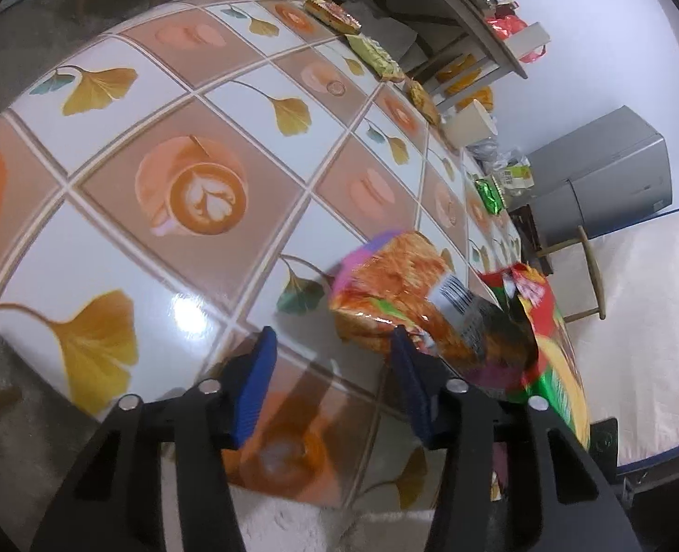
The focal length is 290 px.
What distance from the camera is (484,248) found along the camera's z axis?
1.246ft

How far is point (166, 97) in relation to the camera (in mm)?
122

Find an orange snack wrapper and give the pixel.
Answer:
(395, 293)

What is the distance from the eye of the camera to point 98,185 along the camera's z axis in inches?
3.55

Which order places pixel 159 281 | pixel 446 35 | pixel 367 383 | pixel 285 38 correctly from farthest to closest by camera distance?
pixel 446 35 > pixel 285 38 > pixel 367 383 > pixel 159 281

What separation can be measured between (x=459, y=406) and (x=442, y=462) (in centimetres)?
17.1

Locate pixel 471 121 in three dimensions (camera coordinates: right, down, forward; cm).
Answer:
(22.3, -25.6, 39.3)

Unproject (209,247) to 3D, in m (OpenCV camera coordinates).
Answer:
(-0.061, -0.013, 0.124)

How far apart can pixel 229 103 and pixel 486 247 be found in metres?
0.382

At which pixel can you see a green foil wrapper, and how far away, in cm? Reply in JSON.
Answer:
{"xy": [490, 193], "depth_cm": 45.9}

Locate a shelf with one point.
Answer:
(487, 28)

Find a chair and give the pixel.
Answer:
(596, 276)

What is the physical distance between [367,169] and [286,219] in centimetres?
10.7

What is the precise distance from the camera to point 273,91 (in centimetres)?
18.5

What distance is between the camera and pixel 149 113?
0.113 m

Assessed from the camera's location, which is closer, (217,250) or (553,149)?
(217,250)

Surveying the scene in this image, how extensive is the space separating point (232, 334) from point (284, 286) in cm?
3.8

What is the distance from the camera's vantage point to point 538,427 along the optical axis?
5.8cm

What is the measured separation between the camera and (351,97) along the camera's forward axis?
259mm

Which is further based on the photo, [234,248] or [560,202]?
[560,202]

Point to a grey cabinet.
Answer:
(612, 172)

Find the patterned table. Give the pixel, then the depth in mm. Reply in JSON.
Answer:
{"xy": [159, 256], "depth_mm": 106}

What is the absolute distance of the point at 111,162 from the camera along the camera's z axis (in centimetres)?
9.6
